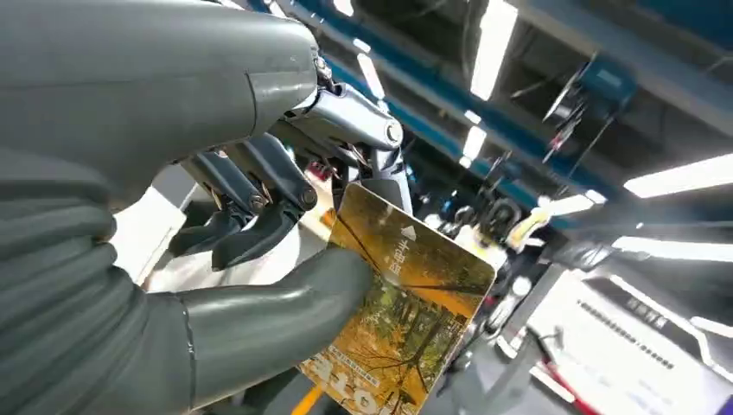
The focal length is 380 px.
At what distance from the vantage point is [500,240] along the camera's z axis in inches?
74.14

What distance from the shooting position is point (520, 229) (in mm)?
1860
